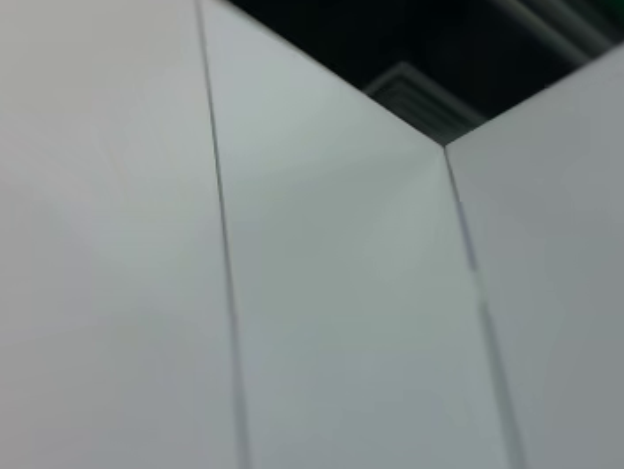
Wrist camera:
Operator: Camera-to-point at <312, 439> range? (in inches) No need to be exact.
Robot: Around 30 inches
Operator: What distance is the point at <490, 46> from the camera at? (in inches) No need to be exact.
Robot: Around 84 inches
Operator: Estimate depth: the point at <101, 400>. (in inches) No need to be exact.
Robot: Around 24 inches
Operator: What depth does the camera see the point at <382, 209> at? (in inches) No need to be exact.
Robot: Around 39 inches
